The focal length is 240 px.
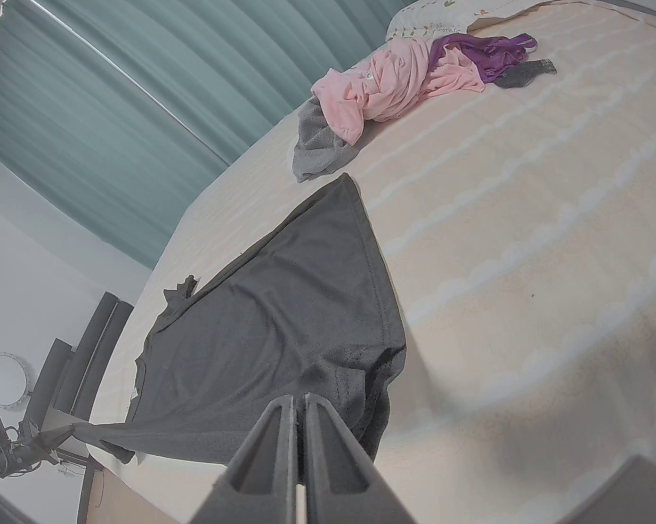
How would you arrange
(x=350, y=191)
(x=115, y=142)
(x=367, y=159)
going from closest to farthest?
(x=350, y=191), (x=367, y=159), (x=115, y=142)

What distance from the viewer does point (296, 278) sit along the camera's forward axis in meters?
0.29

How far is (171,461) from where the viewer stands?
0.728ft

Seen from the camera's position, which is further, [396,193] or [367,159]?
[367,159]

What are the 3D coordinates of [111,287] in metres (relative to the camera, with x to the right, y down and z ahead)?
(-2.140, 0.236, 1.845)

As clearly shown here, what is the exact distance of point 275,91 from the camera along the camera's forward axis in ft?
4.20

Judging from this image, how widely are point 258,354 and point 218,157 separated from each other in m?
1.69

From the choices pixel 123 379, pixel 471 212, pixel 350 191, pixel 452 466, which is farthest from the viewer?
pixel 123 379

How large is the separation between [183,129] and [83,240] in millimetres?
1612

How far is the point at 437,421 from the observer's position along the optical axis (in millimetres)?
131

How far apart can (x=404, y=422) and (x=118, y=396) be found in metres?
0.74

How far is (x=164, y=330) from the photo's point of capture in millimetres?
474

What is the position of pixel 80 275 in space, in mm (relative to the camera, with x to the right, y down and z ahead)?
(-2320, 103, 1592)

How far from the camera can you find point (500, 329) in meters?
0.14

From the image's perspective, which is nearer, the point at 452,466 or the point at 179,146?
the point at 452,466

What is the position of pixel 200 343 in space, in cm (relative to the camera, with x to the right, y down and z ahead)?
(-20.3, 13.2, 34.6)

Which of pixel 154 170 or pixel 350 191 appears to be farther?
pixel 154 170

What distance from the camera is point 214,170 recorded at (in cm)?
161.1

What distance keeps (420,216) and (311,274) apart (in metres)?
0.13

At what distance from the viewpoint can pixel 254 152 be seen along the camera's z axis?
3.424 ft

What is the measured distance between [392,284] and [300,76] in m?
1.52

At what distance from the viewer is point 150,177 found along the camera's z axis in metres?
1.58

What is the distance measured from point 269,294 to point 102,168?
2.24 metres
